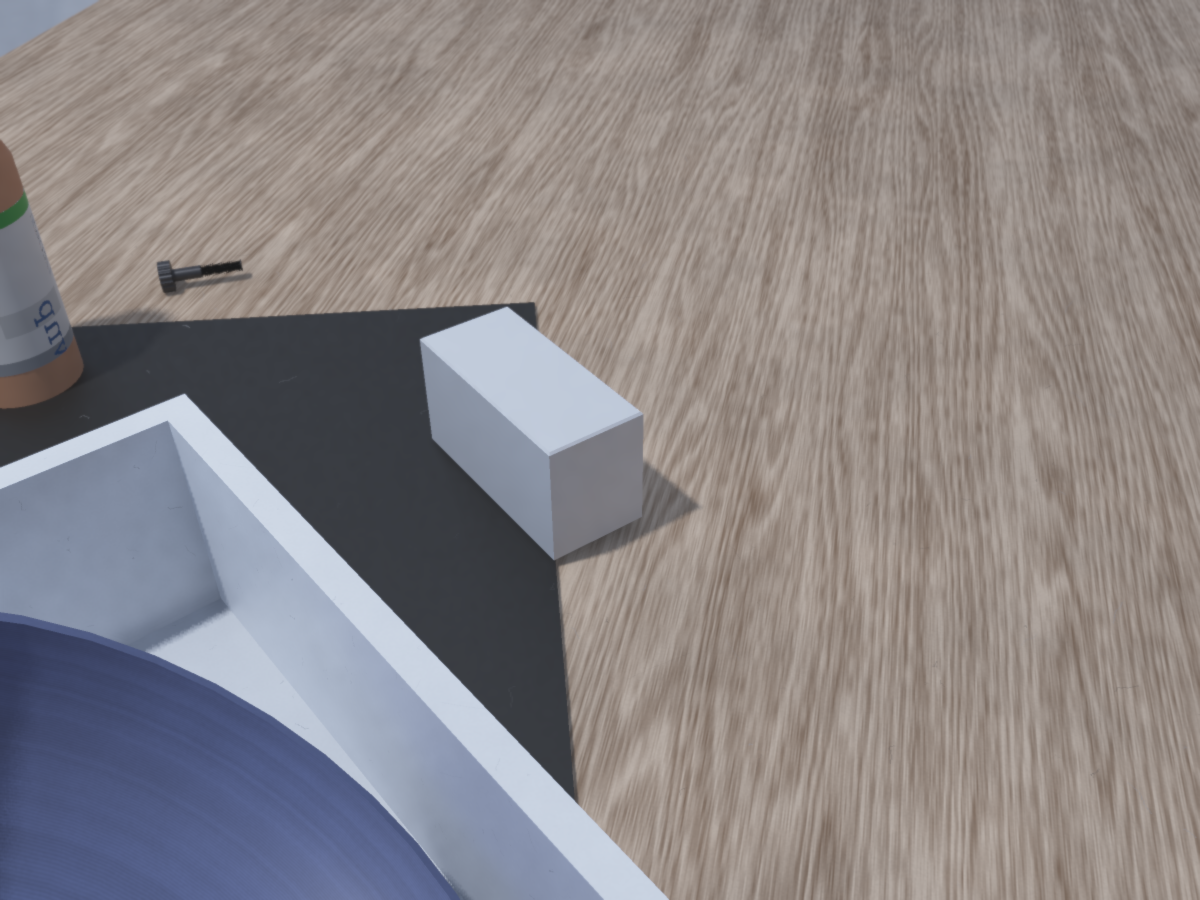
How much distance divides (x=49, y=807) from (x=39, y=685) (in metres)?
0.026

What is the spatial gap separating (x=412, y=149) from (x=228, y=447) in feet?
1.246

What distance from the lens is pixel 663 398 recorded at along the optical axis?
474 mm

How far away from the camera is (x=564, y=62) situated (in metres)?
0.770

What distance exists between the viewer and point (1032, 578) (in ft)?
1.284

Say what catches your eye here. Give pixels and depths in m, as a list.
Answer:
- bolt [191, 272]: 0.541 m

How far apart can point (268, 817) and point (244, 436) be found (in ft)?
0.700

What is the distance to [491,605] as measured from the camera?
381 mm

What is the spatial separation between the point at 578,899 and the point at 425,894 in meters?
0.048

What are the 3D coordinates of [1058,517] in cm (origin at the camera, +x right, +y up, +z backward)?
(16.2, -2.4, -41.5)

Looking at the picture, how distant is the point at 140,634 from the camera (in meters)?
0.366

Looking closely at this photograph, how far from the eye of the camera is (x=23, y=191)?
17.42 inches

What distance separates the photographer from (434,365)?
419 mm

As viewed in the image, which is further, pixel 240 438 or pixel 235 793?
pixel 240 438

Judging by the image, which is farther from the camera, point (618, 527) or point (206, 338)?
point (206, 338)

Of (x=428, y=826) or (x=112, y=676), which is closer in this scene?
(x=112, y=676)

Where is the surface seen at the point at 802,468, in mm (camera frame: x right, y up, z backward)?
(76, -7, -438)

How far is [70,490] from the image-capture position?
1.071 ft
